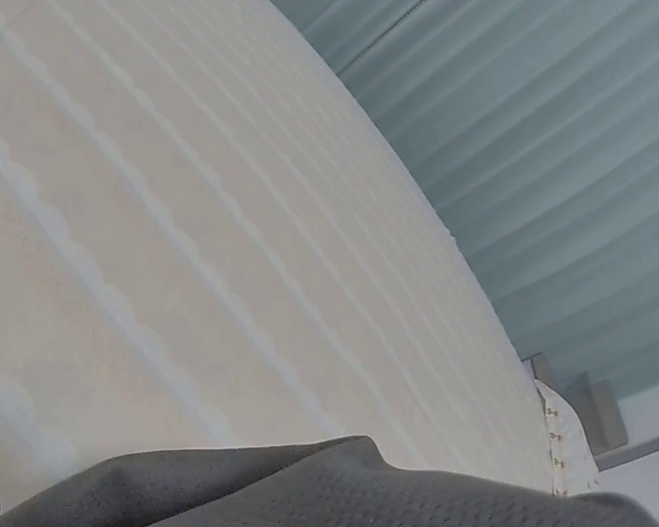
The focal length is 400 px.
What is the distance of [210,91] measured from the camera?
0.398 metres

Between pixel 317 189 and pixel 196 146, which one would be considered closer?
pixel 196 146

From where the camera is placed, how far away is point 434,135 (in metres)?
1.393

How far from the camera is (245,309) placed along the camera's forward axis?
26.7 centimetres

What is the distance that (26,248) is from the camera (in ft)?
0.500

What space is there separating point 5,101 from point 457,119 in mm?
1385

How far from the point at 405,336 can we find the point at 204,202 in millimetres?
305

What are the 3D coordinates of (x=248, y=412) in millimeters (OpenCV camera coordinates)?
(-45, 88, 225)

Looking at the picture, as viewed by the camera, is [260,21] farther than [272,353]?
Yes

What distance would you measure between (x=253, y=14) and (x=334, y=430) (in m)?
0.827

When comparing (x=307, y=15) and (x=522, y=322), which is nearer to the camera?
(x=307, y=15)

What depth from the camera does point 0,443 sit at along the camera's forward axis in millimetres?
106

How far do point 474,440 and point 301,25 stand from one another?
1.340m

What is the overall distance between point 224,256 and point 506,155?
1331 millimetres

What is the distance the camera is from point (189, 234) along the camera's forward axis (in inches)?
10.10

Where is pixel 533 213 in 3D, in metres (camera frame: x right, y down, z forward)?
(0.719, -0.174, 1.417)

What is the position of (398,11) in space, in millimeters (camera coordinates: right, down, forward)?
(271, -809, 1243)

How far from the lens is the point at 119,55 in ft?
0.979

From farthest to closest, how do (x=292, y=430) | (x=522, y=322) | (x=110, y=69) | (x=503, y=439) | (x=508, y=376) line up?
(x=522, y=322)
(x=508, y=376)
(x=503, y=439)
(x=110, y=69)
(x=292, y=430)

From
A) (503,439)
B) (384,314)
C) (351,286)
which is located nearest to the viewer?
(351,286)

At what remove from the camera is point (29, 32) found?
22.0 centimetres

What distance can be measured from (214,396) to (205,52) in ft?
1.381

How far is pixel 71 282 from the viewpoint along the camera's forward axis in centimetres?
16.6
